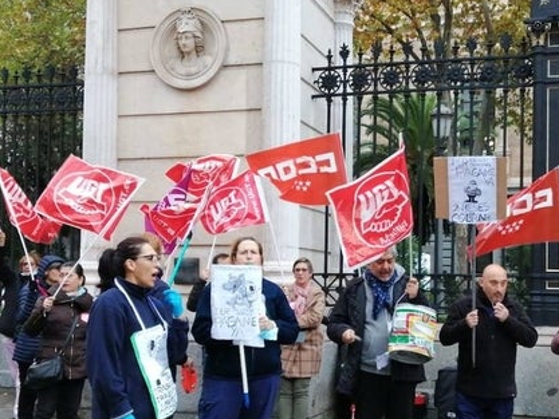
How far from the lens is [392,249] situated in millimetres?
6821

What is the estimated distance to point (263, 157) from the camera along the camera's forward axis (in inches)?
287

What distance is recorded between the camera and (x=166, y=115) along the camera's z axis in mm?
9806

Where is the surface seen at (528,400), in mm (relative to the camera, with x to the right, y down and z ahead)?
(2534, 1951, 8560)

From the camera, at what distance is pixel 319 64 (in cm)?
1037

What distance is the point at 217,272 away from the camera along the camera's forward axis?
18.8 ft

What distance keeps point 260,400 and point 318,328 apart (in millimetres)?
2536

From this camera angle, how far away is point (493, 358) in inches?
247

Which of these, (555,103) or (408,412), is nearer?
(408,412)

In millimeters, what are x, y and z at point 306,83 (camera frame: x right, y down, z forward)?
(308, -1427, 9780)

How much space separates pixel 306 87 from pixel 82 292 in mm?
3623

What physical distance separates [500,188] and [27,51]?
15.9 m

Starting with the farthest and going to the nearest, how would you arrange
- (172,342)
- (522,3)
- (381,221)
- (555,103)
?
1. (522,3)
2. (555,103)
3. (381,221)
4. (172,342)

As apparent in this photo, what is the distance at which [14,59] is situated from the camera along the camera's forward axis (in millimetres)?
20407

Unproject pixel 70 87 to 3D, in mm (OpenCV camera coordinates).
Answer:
(-2521, -1476, 10691)

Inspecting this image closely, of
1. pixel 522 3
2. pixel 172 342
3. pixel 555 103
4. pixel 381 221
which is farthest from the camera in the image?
pixel 522 3

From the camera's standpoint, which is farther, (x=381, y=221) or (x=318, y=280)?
(x=318, y=280)

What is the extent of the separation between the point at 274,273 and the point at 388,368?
2769mm

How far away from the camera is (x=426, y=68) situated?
9.46 metres

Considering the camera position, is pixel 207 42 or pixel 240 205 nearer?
pixel 240 205

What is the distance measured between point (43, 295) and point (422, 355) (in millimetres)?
3753

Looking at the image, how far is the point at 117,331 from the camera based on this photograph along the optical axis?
4668 millimetres

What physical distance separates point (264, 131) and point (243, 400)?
3.98 m
